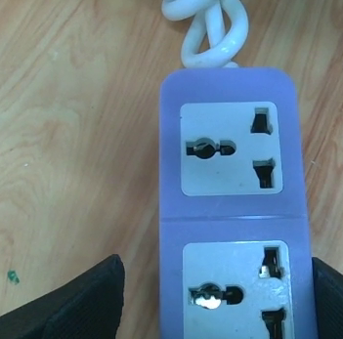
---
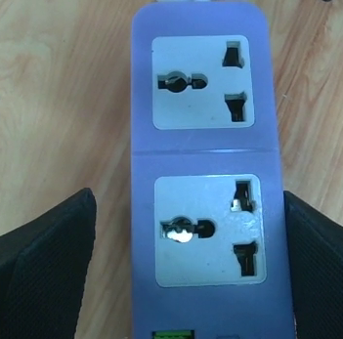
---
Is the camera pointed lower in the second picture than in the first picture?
Yes.
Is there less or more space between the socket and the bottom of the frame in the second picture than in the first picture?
More.
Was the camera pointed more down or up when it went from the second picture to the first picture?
Up.
